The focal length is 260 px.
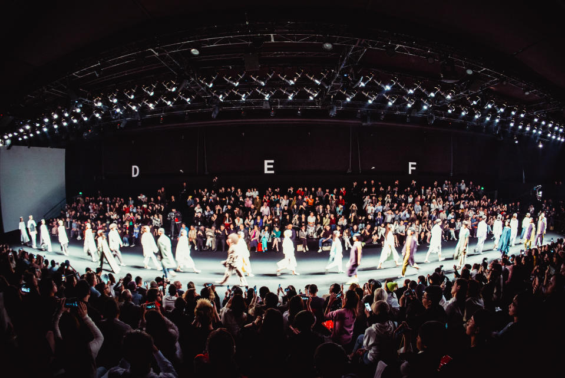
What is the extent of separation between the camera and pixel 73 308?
2393 millimetres

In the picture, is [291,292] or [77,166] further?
[77,166]

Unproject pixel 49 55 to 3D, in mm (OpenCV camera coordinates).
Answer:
(-5830, -3350, 6512)

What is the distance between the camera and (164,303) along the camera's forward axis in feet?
13.1

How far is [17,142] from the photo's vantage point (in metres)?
14.8

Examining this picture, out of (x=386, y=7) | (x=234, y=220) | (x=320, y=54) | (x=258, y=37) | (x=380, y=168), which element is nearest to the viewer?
(x=386, y=7)

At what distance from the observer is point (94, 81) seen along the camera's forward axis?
963 centimetres

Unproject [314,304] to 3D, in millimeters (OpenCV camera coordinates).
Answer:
(471, 1679, 3779)

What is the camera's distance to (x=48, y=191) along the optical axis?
642 inches

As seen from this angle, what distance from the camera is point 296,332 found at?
8.54 feet

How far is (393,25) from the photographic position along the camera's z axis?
5707 mm

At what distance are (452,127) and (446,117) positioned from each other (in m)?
2.79

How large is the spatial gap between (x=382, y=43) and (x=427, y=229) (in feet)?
27.6

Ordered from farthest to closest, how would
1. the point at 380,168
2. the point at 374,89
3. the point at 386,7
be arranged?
1. the point at 380,168
2. the point at 374,89
3. the point at 386,7

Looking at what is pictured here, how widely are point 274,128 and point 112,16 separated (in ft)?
31.7

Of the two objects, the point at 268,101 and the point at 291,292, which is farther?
the point at 268,101

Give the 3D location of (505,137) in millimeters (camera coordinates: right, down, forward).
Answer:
(14267, -3275, 16609)

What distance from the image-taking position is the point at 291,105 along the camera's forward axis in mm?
11117

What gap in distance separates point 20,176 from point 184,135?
378 inches

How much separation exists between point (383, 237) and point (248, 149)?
27.4ft

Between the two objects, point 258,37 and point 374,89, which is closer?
point 258,37

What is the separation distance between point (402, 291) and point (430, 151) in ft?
43.8

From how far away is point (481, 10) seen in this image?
5.19 metres
